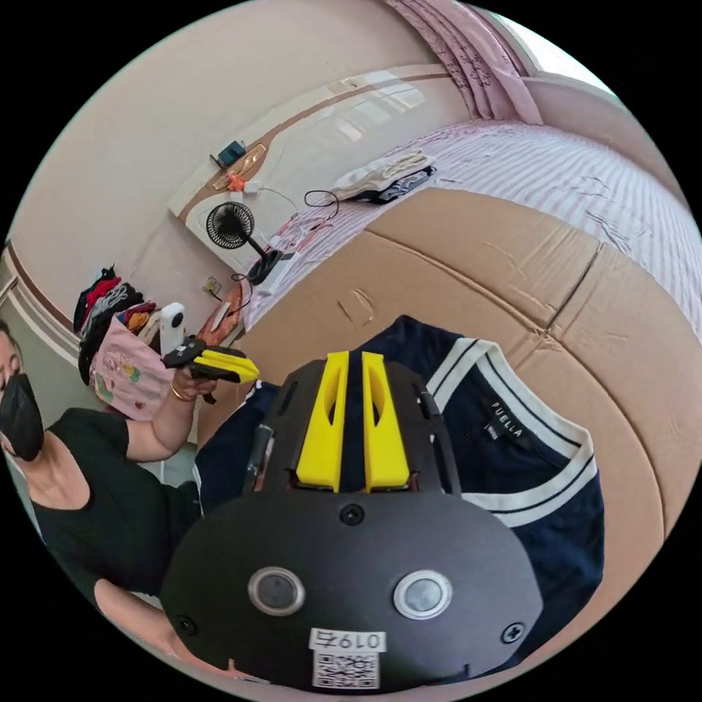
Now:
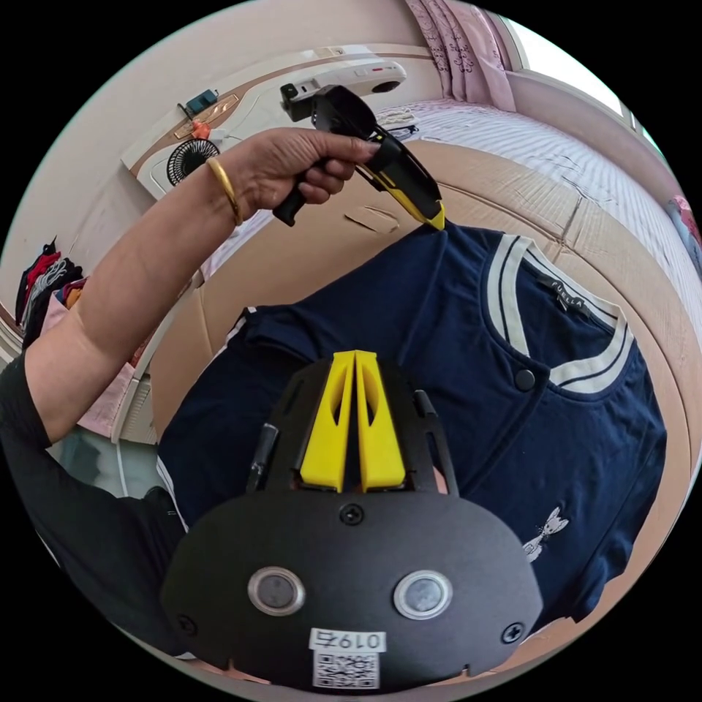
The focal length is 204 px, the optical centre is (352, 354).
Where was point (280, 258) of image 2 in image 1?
[288, 336]
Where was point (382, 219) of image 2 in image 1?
[362, 308]
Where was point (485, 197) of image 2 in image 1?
[469, 273]
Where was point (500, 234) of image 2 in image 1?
[455, 338]
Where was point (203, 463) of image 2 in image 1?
[221, 481]
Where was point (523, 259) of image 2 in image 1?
[474, 368]
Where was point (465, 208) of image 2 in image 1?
[440, 294]
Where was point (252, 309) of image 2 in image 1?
[258, 387]
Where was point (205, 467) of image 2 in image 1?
[222, 484]
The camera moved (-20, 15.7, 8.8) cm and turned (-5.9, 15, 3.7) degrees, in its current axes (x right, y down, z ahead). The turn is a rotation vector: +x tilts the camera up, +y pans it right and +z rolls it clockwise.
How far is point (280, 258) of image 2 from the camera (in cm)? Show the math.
Same point in image 1: (288, 336)
Lens distortion: too large to triangulate
Depth by eye ≈ 51.3 cm
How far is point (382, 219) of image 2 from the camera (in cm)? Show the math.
Same point in image 1: (362, 308)
Lens distortion: too large to triangulate
Depth by eye ≈ 44.4 cm
